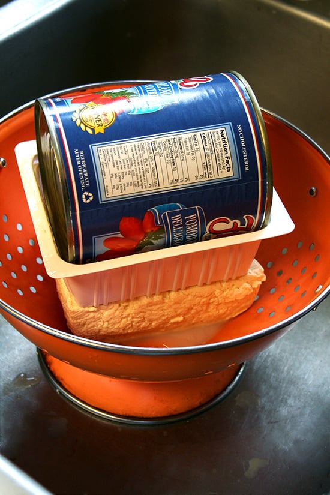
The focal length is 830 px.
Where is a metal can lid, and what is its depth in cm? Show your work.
Location: (54, 181)
Edge pixels: (39, 99), (67, 260)
Size in pixels = √((67 − 39)² + (260 − 99)²) = 163 px
Actual size ≈ 8.7 cm
Depth = focal length × actual size / size in pixels = 830 × 8.7 / 163 = 44.3 cm
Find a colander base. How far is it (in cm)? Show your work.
Location: (138, 393)
Edge pixels: (50, 383), (224, 397)
Size in pixels = √((224 − 50)² + (397 − 383)²) = 175 px
Actual size ≈ 10.8 cm
Depth = focal length × actual size / size in pixels = 830 × 10.8 / 175 = 51.2 cm
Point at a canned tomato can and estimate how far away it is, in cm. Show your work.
Location: (153, 165)
Edge pixels: (42, 182), (267, 147)
Size in pixels = √((267 − 42)² + (182 − 147)²) = 228 px
Actual size ≈ 11.7 cm
Depth = focal length × actual size / size in pixels = 830 × 11.7 / 228 = 42.6 cm
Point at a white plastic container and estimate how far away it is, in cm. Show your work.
Location: (144, 263)
Edge pixels: (36, 237), (248, 266)
Size in pixels = √((248 − 36)² + (266 − 237)²) = 214 px
Actual size ≈ 11.9 cm
Depth = focal length × actual size / size in pixels = 830 × 11.9 / 214 = 46.2 cm
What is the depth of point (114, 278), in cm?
45.9
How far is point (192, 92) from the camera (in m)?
0.44
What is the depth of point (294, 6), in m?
0.59
